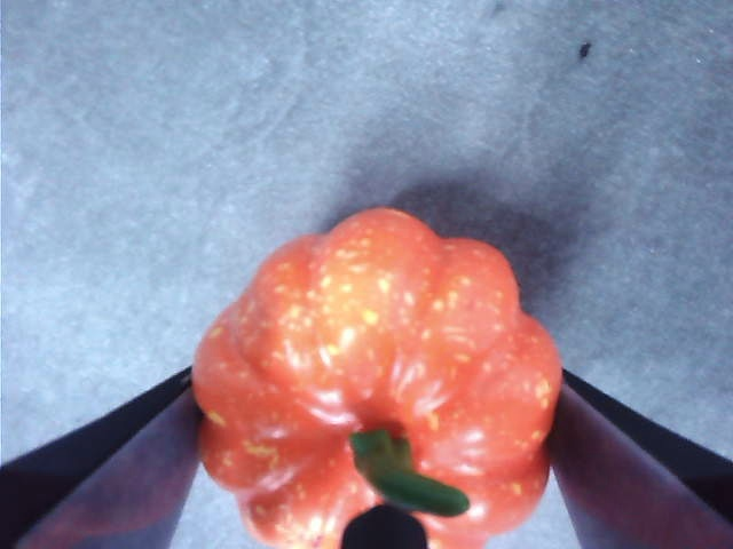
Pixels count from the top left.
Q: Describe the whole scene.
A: A shiny, ribbed orange pumpkin with yellow speckles and a curved green stem sits between two dark gripper fingers. Behind it is a plain grey surface with a soft shadow and a small dark speck near the top right.
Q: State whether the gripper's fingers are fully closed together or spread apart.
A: The fingers are spread apart, with an object between them.
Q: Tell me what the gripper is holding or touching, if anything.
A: The gripper appears to be holding a small orange pumpkin with a green stem between its two fingers.
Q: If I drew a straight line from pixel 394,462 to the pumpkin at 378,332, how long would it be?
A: 2.2 cm
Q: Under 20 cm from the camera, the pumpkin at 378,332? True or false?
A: true
